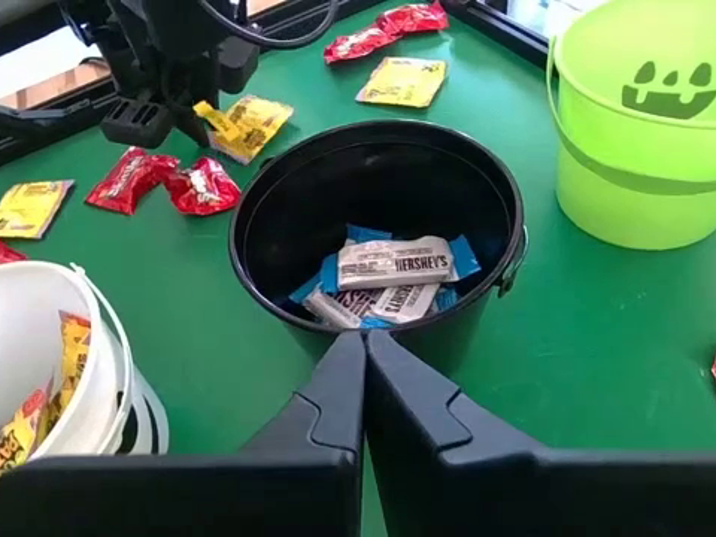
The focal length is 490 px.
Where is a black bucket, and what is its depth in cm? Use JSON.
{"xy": [396, 176], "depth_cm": 30.7}
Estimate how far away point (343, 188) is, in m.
0.316
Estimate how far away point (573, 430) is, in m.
0.271
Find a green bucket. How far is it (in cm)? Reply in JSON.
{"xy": [648, 206], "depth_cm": 29.3}
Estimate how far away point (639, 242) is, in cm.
32.6
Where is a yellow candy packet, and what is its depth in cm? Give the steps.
Location: (406, 79)
Edges: (370, 79), (440, 84)
Size in pixels = sqrt((440 - 370)^2 + (84 - 79)^2) = 70 px
True size ≈ 7.4 cm
Depth = focal length * true size / size in pixels = 490 * 7.4 / 70 = 51.8 cm
